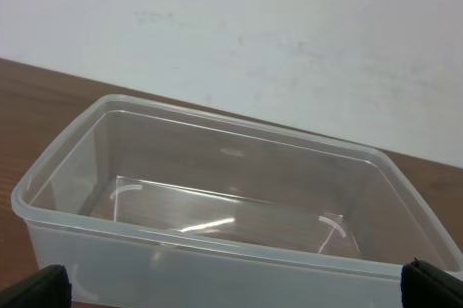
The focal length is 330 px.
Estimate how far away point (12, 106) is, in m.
0.46
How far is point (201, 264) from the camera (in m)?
0.21
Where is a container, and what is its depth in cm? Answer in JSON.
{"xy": [209, 216], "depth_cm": 36.4}
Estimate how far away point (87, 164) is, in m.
0.30
